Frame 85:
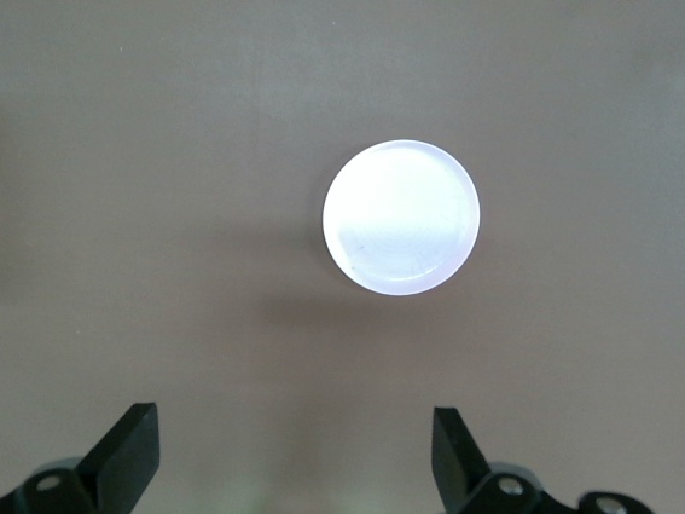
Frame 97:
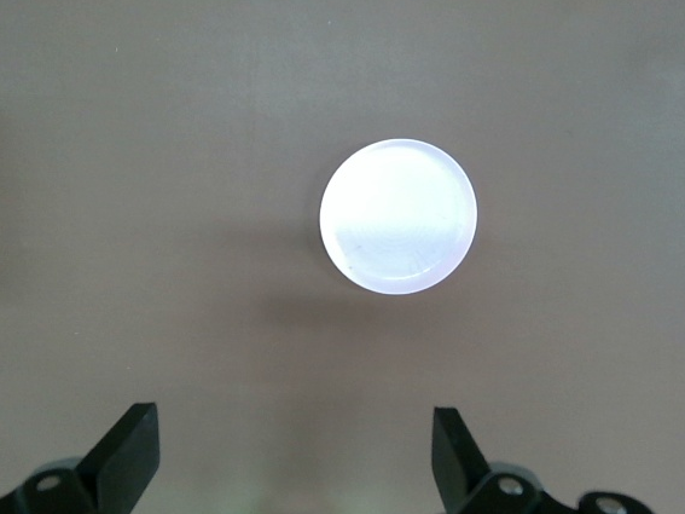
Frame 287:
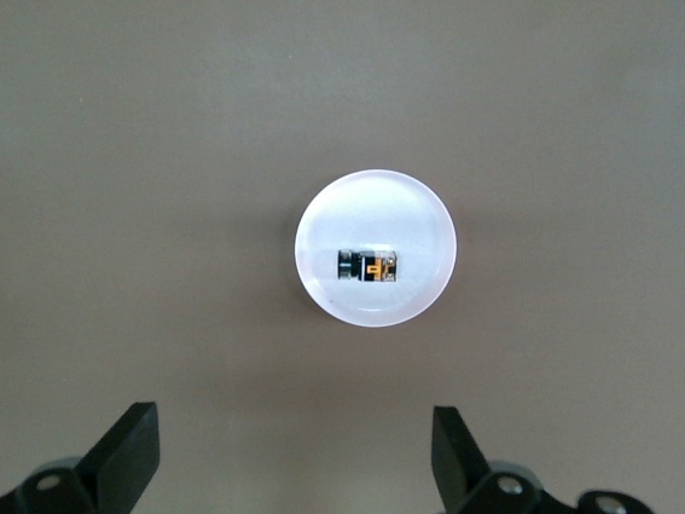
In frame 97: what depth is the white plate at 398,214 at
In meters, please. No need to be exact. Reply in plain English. 0.57 m.
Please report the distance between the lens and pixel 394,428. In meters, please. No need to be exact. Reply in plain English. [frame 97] Depth: 0.64 m.
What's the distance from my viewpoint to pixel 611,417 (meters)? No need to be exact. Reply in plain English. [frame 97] The depth is 0.64 m.
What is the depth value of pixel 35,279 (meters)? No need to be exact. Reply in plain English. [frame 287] Roughly 0.56 m.
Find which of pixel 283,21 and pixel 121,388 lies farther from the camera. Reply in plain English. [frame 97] Pixel 121,388 is farther.
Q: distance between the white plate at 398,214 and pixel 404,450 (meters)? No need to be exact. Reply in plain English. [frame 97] That's roughly 0.33 m.
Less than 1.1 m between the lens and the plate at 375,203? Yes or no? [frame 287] Yes.
